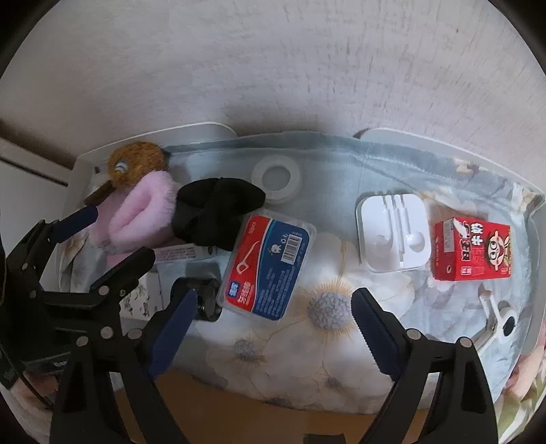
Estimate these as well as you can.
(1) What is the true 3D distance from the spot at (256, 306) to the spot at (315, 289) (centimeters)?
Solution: About 4.3 cm.
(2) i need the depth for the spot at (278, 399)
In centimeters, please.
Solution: About 13.0 cm.
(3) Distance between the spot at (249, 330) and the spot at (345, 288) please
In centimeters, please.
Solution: About 7.8 cm.
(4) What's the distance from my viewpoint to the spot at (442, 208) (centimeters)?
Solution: About 12.5 cm.
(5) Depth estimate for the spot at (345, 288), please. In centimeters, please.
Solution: About 13.4 cm.
